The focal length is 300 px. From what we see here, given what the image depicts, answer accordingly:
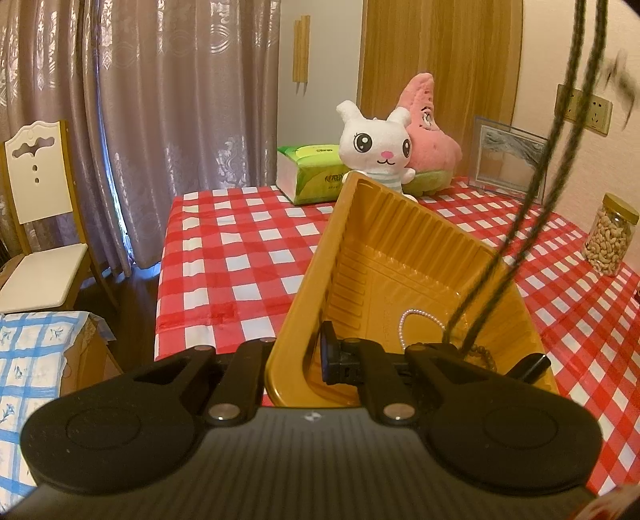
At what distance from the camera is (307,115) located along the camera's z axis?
85.0 centimetres

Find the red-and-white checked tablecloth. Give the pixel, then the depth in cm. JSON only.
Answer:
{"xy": [236, 256], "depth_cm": 36.3}

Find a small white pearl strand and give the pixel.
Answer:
(416, 324)

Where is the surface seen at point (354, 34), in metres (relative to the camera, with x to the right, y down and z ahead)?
(0.085, -0.449, 0.488)

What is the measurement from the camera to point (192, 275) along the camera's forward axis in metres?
0.327

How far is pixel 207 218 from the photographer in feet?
1.442

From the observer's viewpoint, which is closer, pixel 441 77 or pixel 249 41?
pixel 441 77

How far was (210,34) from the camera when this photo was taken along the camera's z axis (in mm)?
980

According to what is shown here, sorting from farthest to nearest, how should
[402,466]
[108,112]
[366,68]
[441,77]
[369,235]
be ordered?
[108,112] > [441,77] > [366,68] > [369,235] > [402,466]

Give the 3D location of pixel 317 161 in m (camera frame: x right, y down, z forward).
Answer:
(0.007, -0.149, 0.465)

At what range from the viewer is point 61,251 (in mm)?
901

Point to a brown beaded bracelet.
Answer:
[482,356]

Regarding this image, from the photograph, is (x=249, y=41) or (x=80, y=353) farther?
(x=249, y=41)

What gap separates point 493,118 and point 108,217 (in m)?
1.601

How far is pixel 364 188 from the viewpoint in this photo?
0.292m

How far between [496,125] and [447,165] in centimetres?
24.1

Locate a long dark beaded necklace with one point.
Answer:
(524,216)

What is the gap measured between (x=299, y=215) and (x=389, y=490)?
0.444 m

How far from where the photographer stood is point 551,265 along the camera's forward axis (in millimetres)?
388

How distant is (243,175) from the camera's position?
4.558 feet

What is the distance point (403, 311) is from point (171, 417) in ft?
0.747
